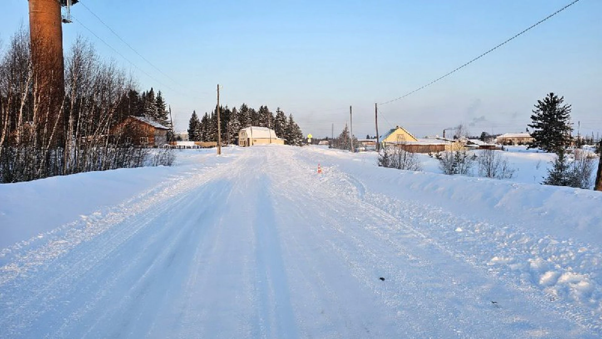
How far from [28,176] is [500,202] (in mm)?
17084

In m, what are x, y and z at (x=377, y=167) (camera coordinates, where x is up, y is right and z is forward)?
(0.12, 4.39, 20.00)

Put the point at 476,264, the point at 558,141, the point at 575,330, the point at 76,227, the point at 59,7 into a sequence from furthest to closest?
the point at 558,141 → the point at 59,7 → the point at 76,227 → the point at 476,264 → the point at 575,330

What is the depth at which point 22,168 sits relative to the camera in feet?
46.6

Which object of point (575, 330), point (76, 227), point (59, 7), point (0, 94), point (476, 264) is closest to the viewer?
point (575, 330)

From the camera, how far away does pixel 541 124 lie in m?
60.6

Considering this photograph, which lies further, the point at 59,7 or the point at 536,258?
the point at 59,7

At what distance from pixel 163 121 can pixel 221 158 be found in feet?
155

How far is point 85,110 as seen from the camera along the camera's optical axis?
1898 centimetres

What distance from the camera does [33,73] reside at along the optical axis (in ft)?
49.8

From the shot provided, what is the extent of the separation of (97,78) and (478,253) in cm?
2075

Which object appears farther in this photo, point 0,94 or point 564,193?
point 0,94

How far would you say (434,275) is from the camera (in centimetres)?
484

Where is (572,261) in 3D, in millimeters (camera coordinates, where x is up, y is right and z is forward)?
(-1354, 4017, 5180)

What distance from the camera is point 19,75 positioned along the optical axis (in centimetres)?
1505

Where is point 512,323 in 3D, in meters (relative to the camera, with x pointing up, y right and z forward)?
(-1.57, 2.15, 3.57)

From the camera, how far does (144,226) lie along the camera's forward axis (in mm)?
7609

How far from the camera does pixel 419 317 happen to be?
3.68 meters

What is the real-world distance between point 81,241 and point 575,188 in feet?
36.2

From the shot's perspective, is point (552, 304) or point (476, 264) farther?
point (476, 264)

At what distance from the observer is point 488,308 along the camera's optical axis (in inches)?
153

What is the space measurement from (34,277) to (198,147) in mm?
70100

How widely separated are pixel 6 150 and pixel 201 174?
8.88 metres
